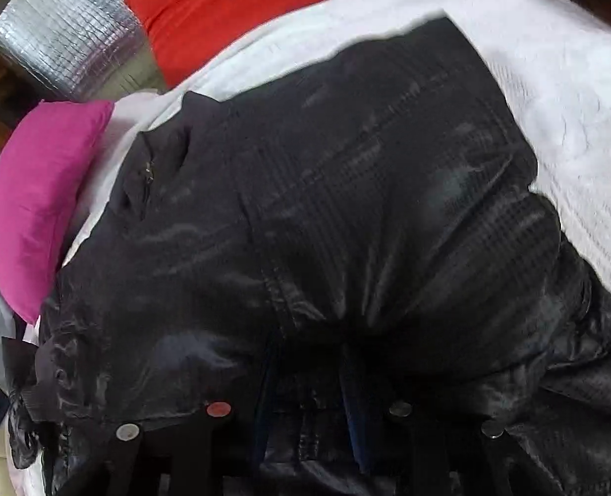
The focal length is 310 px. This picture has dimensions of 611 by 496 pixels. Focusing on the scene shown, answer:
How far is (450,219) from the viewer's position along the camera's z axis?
102 millimetres

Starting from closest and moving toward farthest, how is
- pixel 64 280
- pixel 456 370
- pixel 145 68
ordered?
1. pixel 456 370
2. pixel 64 280
3. pixel 145 68

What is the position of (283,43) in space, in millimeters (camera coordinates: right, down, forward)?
(-27, -249, 308)

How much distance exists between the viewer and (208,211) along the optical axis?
0.566 ft

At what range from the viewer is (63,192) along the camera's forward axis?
0.323 metres

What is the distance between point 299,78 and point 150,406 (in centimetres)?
23.8

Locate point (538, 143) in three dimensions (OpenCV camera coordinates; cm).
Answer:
(12.5, -5.9, 12.2)

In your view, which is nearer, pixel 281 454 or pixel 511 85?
pixel 281 454

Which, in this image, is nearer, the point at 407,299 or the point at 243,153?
the point at 407,299

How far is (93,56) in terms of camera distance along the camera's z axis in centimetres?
57.6

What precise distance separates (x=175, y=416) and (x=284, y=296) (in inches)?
3.59

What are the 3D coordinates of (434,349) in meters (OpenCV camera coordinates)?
(0.046, 0.036, 0.098)

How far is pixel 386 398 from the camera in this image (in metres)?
0.078

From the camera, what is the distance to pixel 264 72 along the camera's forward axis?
0.283m

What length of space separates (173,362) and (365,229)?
0.119m

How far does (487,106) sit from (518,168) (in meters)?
0.034

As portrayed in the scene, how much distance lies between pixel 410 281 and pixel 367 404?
0.154ft

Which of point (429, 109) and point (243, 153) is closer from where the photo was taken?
point (429, 109)

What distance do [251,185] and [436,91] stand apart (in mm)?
108

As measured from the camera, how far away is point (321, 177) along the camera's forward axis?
0.137 m

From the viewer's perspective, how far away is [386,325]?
107mm

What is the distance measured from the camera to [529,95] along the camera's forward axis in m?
0.136

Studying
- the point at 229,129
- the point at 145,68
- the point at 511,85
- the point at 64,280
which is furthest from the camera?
the point at 145,68
